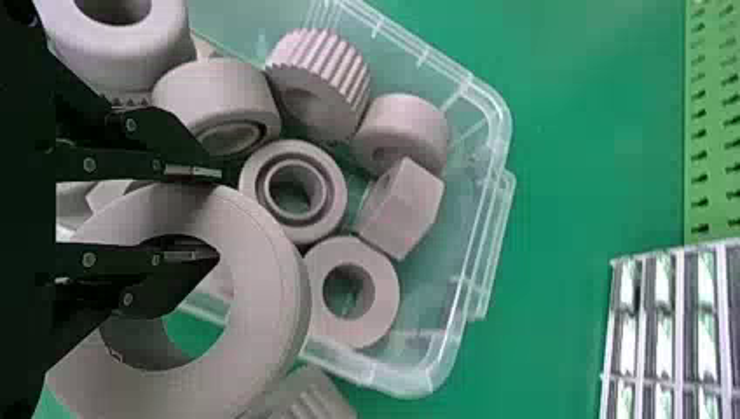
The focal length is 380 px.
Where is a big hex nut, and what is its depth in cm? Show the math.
Position in the image: (397, 217)
Edge pixels: (375, 247), (425, 172)
Apparent span = sqrt((425 - 375)**2 + (247 - 172)**2) = 90 px
True span ~ 8.6 cm
Distance from the camera = focal length * true span / apparent span = 380 * 8.6 / 90 = 36.3 cm
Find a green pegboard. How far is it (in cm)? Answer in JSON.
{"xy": [702, 130], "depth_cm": 68.3}
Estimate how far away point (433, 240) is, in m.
0.354
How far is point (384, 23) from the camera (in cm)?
32.6
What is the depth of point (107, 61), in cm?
27.2
